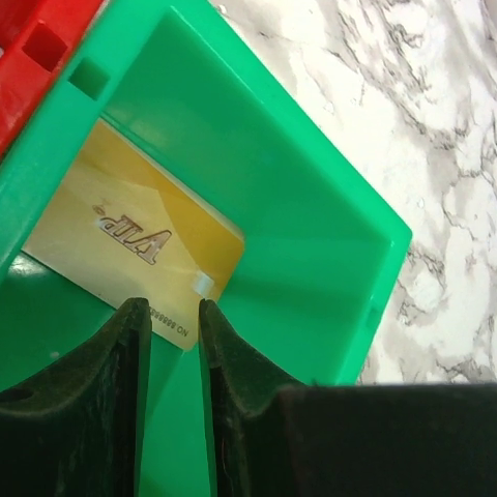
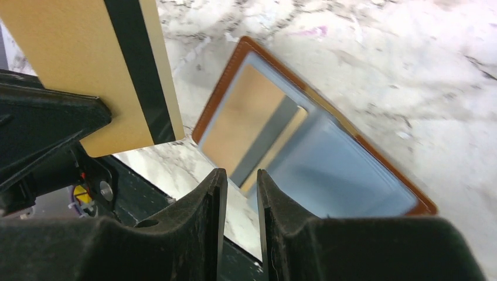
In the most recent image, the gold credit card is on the left.
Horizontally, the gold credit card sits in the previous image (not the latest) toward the left.
